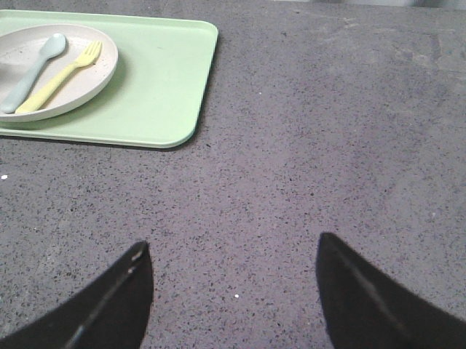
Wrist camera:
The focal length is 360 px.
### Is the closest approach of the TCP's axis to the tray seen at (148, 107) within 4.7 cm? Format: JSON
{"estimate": false}

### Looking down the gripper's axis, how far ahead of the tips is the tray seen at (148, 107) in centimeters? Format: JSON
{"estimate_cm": 33.7}

